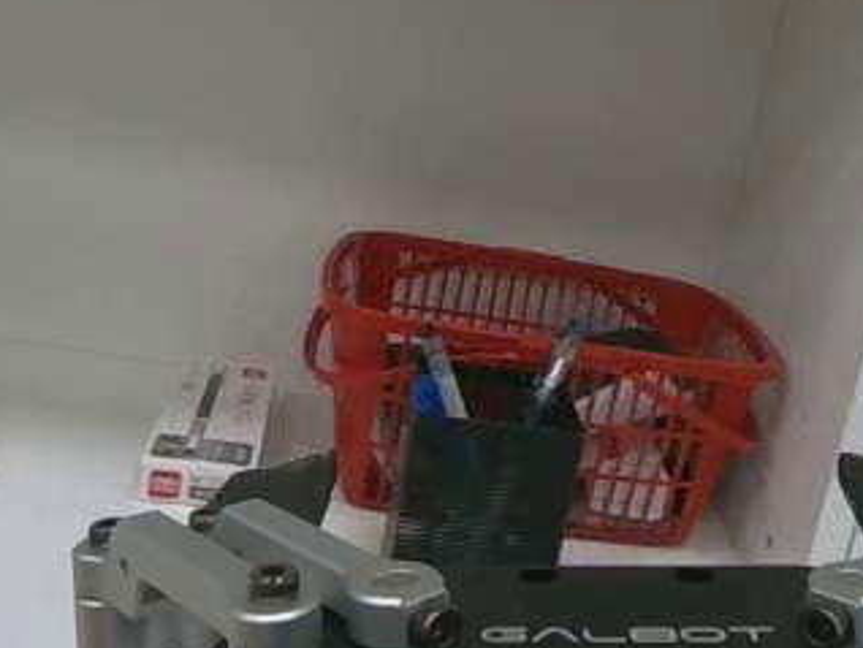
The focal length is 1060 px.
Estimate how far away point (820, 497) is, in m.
0.477
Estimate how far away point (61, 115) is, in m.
0.613
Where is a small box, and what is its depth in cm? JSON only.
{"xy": [210, 432], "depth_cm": 53.5}
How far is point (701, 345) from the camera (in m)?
0.640
